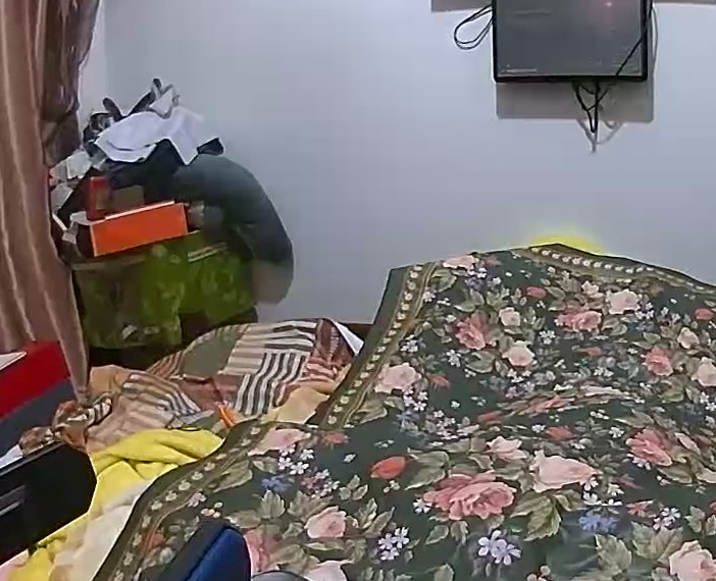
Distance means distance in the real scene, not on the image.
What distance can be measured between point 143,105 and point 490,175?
3.650ft

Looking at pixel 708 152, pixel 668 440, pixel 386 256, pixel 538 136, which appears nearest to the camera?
pixel 668 440

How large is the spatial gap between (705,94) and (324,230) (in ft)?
3.851

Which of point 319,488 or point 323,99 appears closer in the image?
point 319,488

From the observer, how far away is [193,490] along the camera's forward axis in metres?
0.516

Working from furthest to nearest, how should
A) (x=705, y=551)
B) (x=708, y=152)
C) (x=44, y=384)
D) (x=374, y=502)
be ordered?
(x=708, y=152), (x=44, y=384), (x=374, y=502), (x=705, y=551)

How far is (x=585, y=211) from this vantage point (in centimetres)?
159.3

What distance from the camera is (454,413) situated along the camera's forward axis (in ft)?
2.399

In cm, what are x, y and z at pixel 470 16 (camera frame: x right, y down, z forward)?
(27.2, -75.5, 159.8)

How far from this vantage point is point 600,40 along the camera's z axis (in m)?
1.388

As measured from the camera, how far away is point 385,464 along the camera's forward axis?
19.18 inches

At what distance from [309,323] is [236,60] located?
42.27 inches

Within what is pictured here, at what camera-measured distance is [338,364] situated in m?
1.259

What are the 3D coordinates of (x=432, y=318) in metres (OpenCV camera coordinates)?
(0.104, 0.039, 0.874)

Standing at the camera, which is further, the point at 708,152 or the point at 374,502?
the point at 708,152

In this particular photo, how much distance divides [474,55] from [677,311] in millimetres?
1051

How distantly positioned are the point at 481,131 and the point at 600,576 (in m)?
1.475

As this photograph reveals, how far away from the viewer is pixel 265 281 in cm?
211.9

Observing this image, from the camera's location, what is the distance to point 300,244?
6.633 ft

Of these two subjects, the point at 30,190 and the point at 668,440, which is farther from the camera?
the point at 30,190

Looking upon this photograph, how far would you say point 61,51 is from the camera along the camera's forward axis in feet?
6.527

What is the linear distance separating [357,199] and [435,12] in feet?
1.951

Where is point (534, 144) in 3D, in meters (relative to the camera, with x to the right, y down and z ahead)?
(0.457, -0.398, 1.610)
